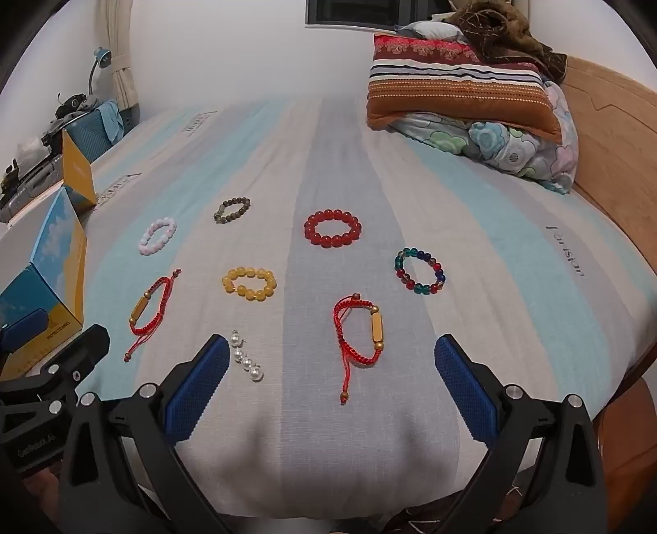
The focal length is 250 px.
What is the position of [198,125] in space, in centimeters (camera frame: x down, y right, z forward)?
(-57.0, -55.0, 79.1)

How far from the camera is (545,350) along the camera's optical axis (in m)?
0.20

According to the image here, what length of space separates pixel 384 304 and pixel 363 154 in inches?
17.93

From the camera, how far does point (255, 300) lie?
243 millimetres

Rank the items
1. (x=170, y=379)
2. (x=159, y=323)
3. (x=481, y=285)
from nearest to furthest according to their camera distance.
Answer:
(x=170, y=379) < (x=159, y=323) < (x=481, y=285)

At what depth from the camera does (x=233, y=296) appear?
0.24 m

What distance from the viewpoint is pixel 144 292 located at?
23.3cm

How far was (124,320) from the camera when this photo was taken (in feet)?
0.67

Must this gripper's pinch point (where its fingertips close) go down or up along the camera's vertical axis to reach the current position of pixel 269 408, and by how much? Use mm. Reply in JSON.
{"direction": "down", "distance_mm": 73}

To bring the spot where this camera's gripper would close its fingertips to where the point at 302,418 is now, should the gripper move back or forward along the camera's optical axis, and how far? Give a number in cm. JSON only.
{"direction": "forward", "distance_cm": 3.8}

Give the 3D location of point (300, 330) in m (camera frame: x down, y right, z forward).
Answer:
(0.057, -0.032, 0.223)

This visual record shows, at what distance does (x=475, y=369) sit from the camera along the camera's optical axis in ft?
0.26

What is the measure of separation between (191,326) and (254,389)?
91 mm

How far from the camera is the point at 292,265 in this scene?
0.919 feet

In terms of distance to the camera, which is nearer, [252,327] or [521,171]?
[252,327]

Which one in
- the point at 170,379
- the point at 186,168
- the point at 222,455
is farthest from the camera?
the point at 186,168

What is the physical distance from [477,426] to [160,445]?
9.6cm

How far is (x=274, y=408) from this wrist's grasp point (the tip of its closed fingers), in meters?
0.10

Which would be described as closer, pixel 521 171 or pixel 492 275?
pixel 492 275

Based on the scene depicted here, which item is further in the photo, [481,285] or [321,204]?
[321,204]

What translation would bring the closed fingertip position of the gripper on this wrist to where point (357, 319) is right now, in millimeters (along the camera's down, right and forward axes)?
(12, 20, 106)

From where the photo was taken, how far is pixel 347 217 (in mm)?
343

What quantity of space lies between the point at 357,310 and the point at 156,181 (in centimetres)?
54.3

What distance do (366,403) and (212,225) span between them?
29.8 cm

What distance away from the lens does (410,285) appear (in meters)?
0.27

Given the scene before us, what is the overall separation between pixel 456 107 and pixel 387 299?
2.236ft

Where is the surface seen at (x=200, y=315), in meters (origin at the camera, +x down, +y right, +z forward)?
(0.047, -0.135, 0.223)
